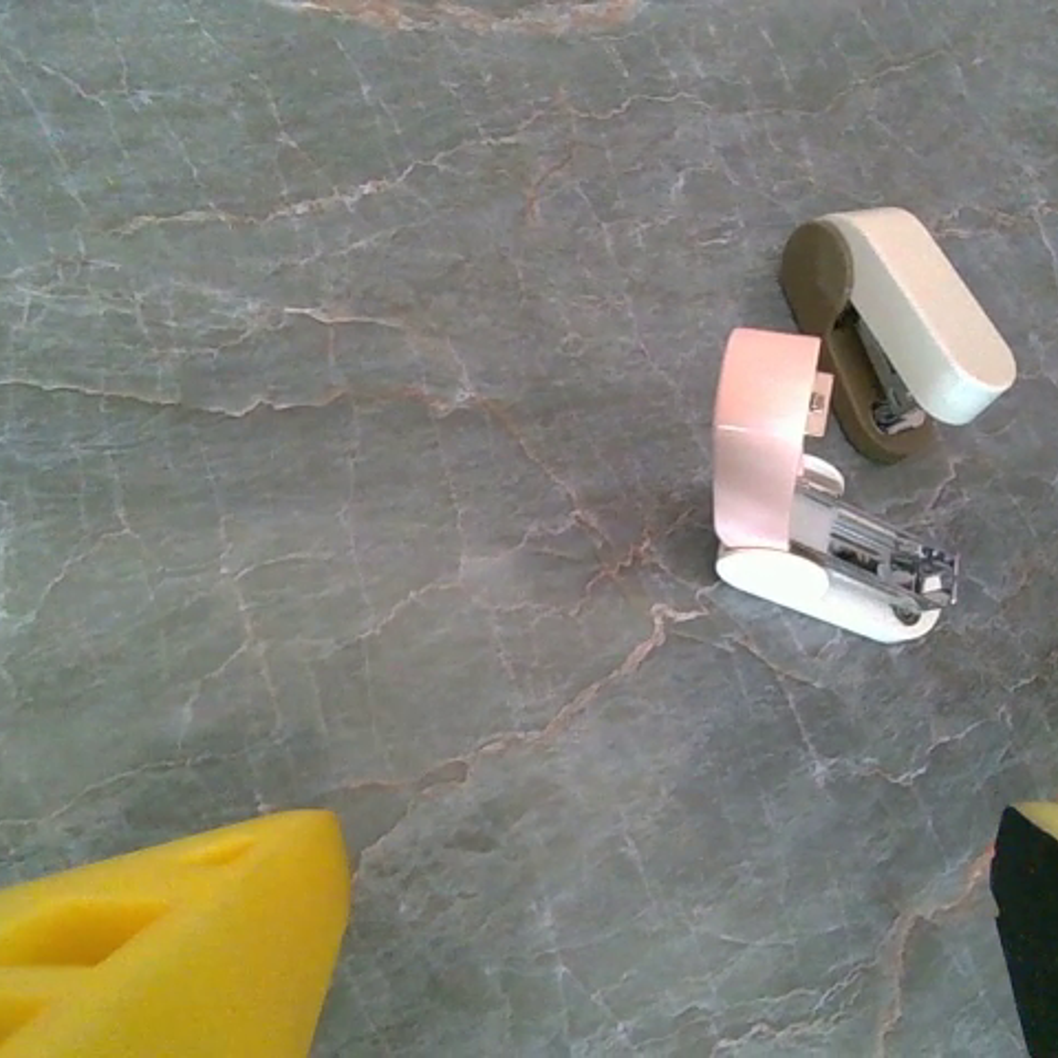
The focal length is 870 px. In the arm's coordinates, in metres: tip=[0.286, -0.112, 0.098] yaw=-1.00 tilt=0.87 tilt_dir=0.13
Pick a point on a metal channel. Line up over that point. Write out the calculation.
Metal channel: pixel (878, 563)
Going straight down, the gripper lands at: (468, 835)
Error right in the picture ≈ 0.092 m
Error up in the picture ≈ 0.061 m
Picture right, in the arm's axes = (cos(yaw), sin(yaw)) = (cos(-1.00), sin(-1.00)) = (0.540, -0.841)
Picture up, in the arm's axes = (-sin(yaw), cos(yaw)) = (0.841, 0.540)
Move = error right · picture right + error up · picture up = 0.092 · (0.540, -0.841) + 0.061 · (0.841, 0.540) = (0.101, -0.044) m
Target = tip + move = (0.286, -0.112) + (0.101, -0.044) = (0.387, -0.156) m
Length of the move = √(0.101² + (-0.044)²) = 0.110 m
Lined up to begin with (within 0.02 m)? 0.110 ≥ 0.02, so no
